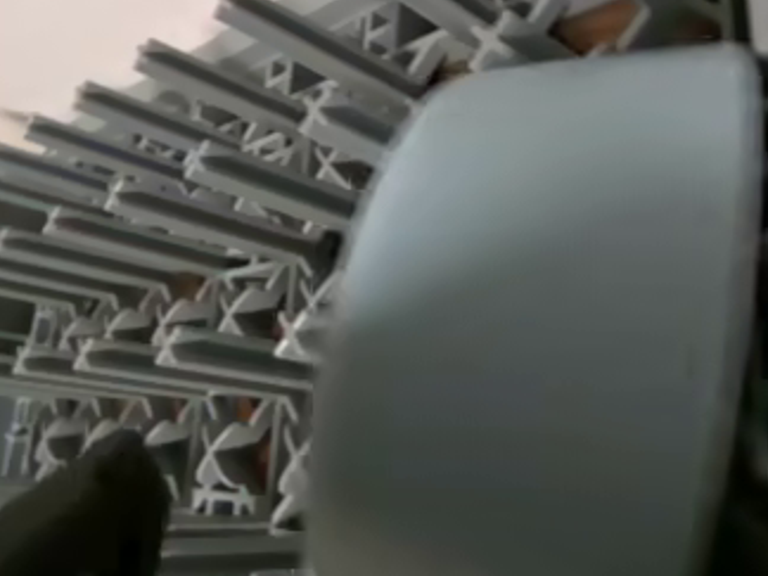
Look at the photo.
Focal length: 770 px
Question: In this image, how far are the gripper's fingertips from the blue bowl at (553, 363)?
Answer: 3.0 cm

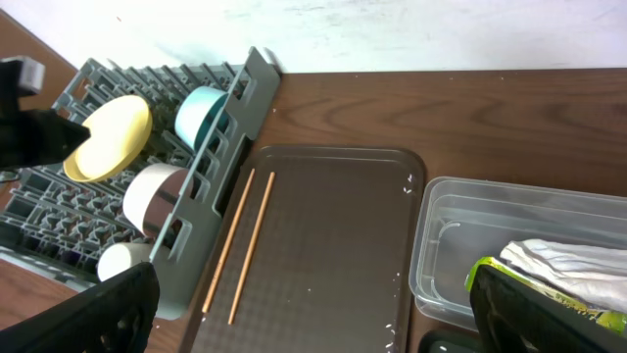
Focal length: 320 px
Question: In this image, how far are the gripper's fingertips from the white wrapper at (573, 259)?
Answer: 36.8 cm

